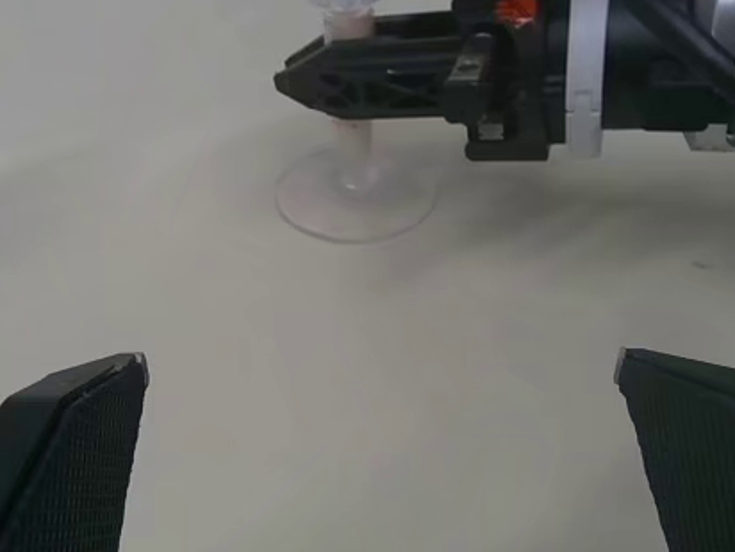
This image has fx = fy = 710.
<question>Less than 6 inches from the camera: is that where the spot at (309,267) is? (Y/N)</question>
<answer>N</answer>
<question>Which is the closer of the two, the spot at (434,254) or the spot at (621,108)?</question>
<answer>Should be the spot at (621,108).</answer>
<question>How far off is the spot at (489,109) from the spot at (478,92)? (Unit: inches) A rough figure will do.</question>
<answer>Roughly 1 inch.</answer>
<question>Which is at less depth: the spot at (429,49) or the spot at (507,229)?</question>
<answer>The closer one is the spot at (429,49).</answer>
